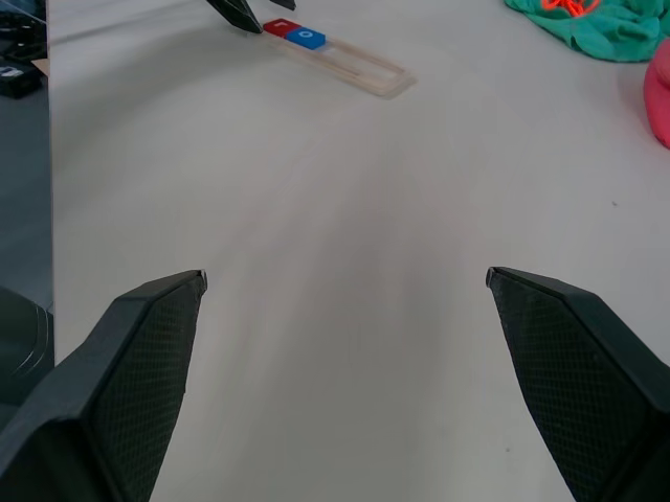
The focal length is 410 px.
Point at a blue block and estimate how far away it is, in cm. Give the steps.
Position in the image: (306, 37)
Opposite edges: (289, 32), (325, 44)
Span in the image = sqrt((325 - 289)^2 + (44 - 32)^2) = 38 px
Actual span ≈ 4.1 cm
Distance = focal length * actual span / span in the image = 410 * 4.1 / 38 = 44.2 cm
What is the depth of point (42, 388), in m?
0.057
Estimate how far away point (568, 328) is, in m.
0.070
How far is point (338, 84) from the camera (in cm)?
37.5
